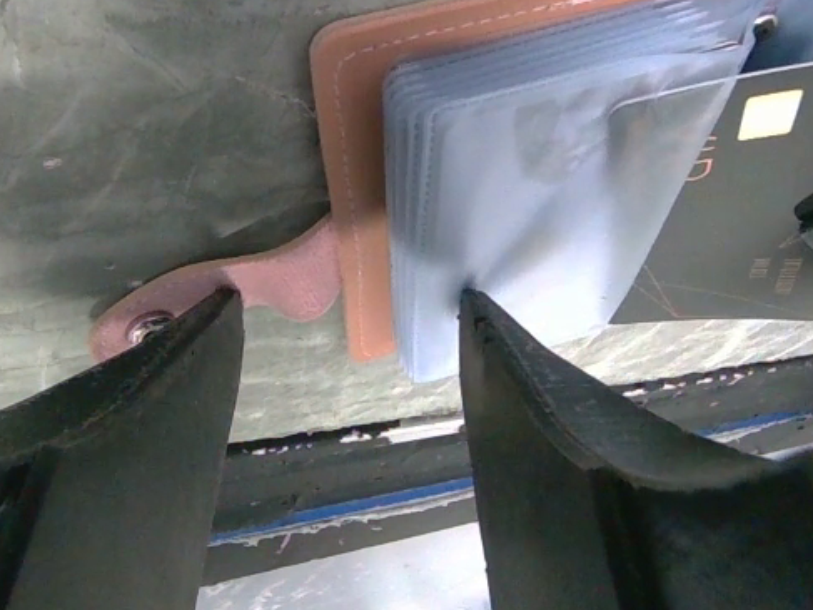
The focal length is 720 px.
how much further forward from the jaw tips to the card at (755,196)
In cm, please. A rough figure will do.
1
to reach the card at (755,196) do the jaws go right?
Yes
